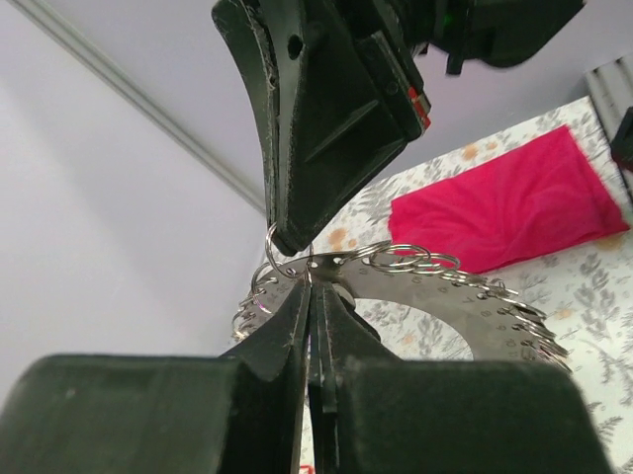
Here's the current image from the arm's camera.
The point at <526, 242> and the point at <469, 113>: how much farther off is the second one? [inches] Reply in plain English.
Answer:
Estimated 8.6 inches.
The point at <239, 56> and the point at <174, 323>: how much farther off is the second one? [inches] Reply in plain English.
Answer:
Estimated 23.0 inches.
